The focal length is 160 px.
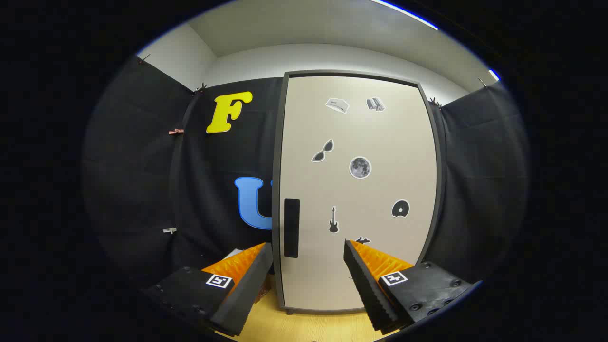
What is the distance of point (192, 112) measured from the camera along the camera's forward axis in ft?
2.270

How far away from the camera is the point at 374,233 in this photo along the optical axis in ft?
0.899

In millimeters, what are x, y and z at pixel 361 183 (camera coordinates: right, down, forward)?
(101, 14, 282)

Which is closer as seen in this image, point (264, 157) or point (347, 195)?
point (347, 195)

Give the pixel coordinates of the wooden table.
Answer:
(304, 327)

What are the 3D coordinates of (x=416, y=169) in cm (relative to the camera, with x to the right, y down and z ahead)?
(22.3, -1.9, 26.3)

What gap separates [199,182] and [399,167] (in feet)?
2.885

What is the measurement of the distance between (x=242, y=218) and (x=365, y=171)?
0.665 metres

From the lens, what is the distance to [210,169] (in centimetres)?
70.5

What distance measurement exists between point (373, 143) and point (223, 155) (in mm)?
703

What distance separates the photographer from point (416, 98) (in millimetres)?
257

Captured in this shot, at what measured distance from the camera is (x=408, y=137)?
0.875 feet

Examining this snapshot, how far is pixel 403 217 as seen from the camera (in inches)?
10.42

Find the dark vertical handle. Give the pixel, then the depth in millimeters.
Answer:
(291, 228), 295 millimeters

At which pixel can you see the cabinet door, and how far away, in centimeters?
(358, 190), 28.3 centimeters

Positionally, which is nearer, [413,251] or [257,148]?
[413,251]

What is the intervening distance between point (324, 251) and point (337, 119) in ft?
1.016

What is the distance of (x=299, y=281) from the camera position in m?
0.289

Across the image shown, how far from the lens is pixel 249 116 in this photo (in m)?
0.701
